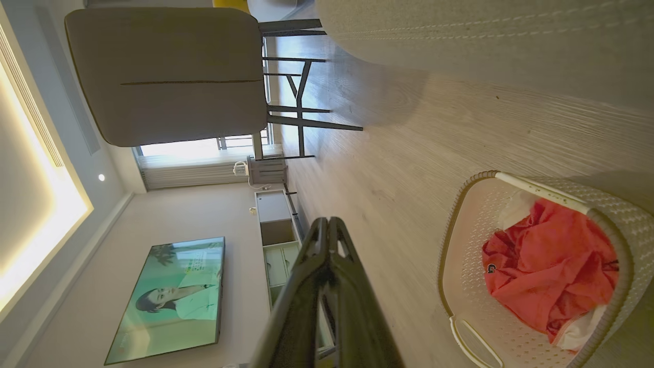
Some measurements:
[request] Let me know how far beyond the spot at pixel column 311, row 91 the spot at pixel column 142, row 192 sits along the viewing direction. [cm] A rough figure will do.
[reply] About 172 cm.
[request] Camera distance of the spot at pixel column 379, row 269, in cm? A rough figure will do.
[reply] About 109 cm.
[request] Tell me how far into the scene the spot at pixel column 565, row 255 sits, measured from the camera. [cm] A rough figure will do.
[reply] About 32 cm.
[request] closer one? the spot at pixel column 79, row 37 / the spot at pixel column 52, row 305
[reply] The spot at pixel column 79, row 37.
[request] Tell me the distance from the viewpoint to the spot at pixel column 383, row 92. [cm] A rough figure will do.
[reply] About 90 cm.
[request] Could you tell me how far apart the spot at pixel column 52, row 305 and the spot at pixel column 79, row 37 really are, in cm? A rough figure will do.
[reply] About 266 cm.
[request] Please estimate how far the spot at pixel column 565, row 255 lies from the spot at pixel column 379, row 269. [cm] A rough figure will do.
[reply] About 82 cm.
